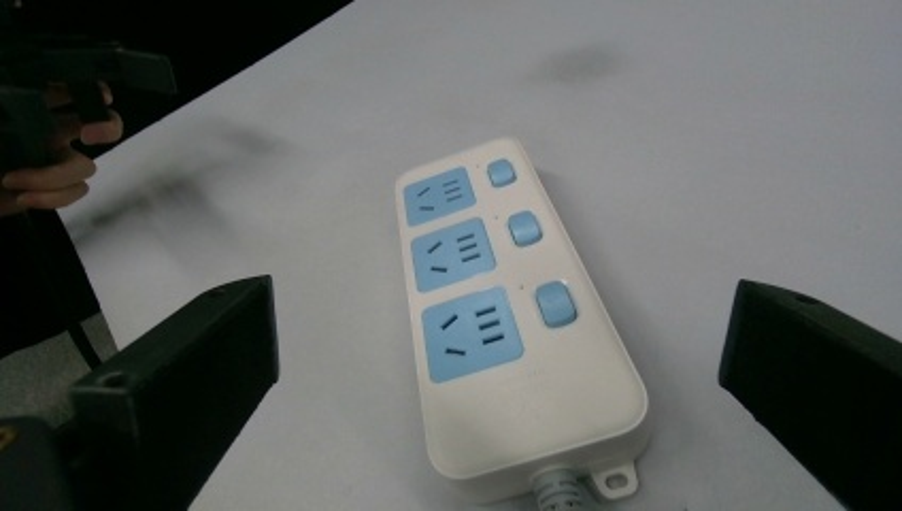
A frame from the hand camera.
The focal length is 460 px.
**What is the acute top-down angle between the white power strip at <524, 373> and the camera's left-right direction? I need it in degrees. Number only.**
80

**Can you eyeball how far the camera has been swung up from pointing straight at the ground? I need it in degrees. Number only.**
46

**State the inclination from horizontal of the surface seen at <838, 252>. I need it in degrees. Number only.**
0

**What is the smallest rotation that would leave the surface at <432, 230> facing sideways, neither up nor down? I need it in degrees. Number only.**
90

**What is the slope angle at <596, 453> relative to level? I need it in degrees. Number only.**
84

